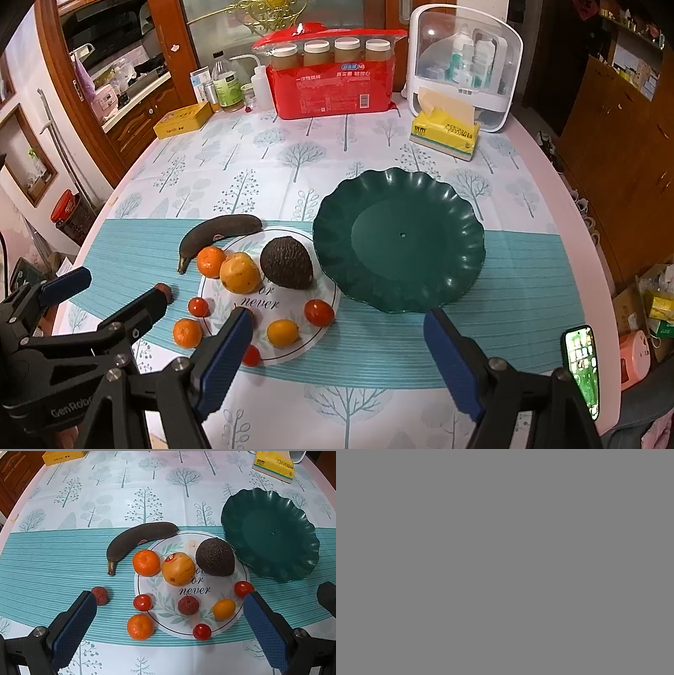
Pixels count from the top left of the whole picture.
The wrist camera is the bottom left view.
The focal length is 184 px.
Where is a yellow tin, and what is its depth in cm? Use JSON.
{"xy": [65, 451], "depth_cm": 53.3}
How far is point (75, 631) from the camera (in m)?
0.078
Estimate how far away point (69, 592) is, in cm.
29.5
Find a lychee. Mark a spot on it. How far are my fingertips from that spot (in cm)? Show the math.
Where the fingertips would meet: pixel (167, 589), depth ≈ 13.1 cm
Lychee: pixel (189, 605), depth ≈ 25.9 cm
Ahead = object depth - fingertip depth = 25.9 - 13.1 = 12.8 cm
Right of the fingertips ≈ 3.1 cm
Down from the fingertips ≈ 5.9 cm
Total distance = √(ahead² + right² + down²) = √(12.8² + 3.1² + 5.9²) = 14.4 cm
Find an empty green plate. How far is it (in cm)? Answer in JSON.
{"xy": [271, 533], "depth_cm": 35.1}
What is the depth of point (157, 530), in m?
0.335
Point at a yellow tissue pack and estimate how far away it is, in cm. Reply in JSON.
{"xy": [274, 464], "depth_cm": 44.1}
